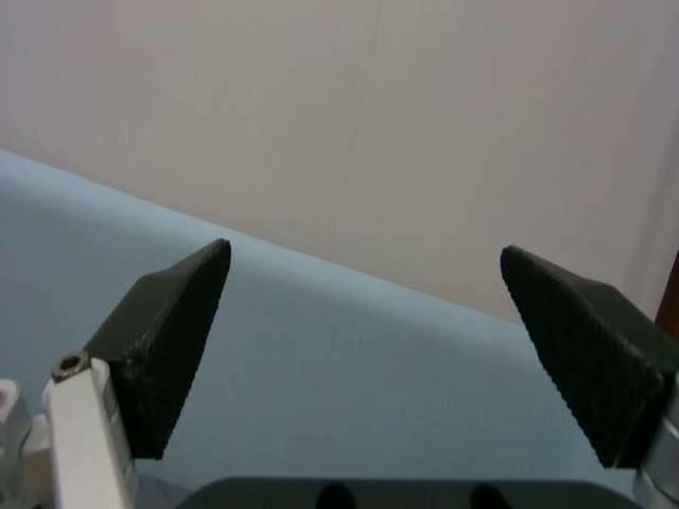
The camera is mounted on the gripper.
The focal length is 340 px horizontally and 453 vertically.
| sensor-to-wall at pixel (372, 127) distance | 75.0 centimetres |
| camera range to the surface at (127, 243) | 33.2 centimetres |
| less depth (the surface at (576, 58) vs the surface at (90, 214)) | The surface at (90, 214) |
